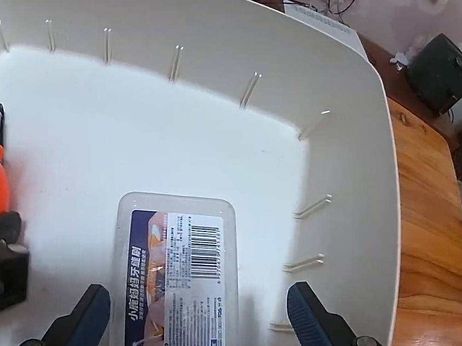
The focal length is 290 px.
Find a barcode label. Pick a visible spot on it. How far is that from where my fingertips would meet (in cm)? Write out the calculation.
Where the fingertips would meet: at (202, 290), depth ≈ 12.9 cm
Barcode label: at (204, 236), depth ≈ 13.4 cm
Ahead = object depth - fingertip depth = 13.4 - 12.9 = 0.5 cm
Right of the fingertips ≈ 0.1 cm
Down from the fingertips ≈ -2.5 cm
Straight-line distance = √(ahead² + right² + down²) = √(0.5² + 0.1² + (-2.5)²) = 2.6 cm
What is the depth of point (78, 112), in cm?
18.4
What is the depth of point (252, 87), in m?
0.191
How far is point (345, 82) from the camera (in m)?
0.155
